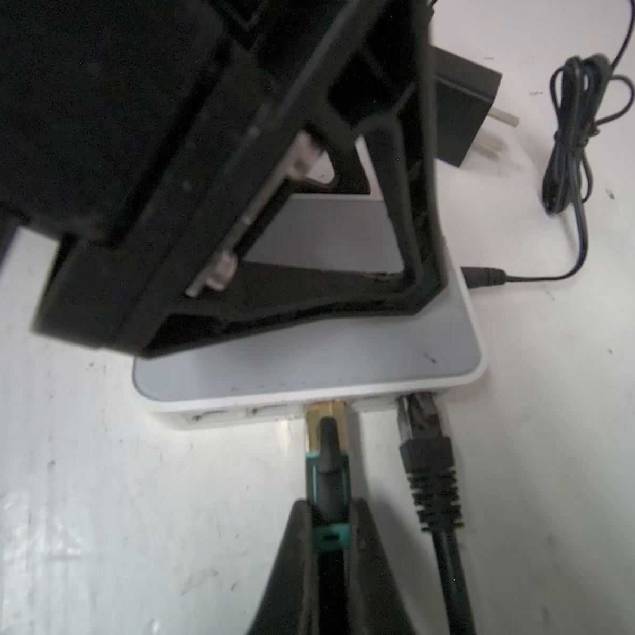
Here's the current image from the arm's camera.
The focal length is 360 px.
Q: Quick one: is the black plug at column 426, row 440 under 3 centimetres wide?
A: Yes.
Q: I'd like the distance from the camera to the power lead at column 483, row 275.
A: Approximately 14.2 centimetres.
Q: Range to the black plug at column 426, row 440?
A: Approximately 10.0 centimetres.
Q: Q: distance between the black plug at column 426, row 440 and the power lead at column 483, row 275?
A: Approximately 7.2 centimetres.
